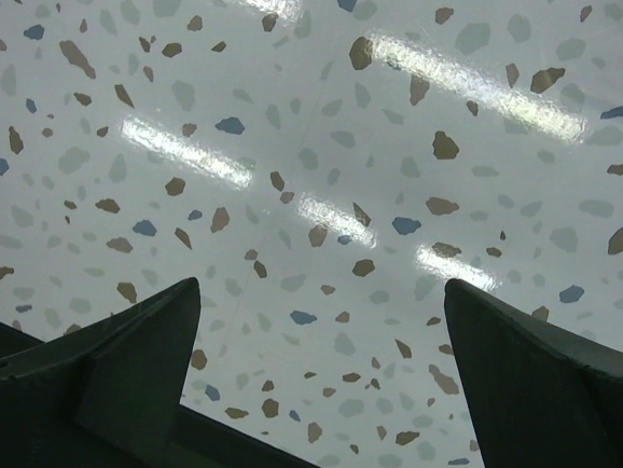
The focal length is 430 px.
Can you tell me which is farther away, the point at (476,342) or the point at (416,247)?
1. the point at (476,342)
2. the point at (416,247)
2
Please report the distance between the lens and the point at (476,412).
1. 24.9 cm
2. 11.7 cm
2
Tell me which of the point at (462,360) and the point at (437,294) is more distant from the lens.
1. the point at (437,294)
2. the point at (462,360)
1
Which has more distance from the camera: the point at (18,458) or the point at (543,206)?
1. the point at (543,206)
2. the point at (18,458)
1
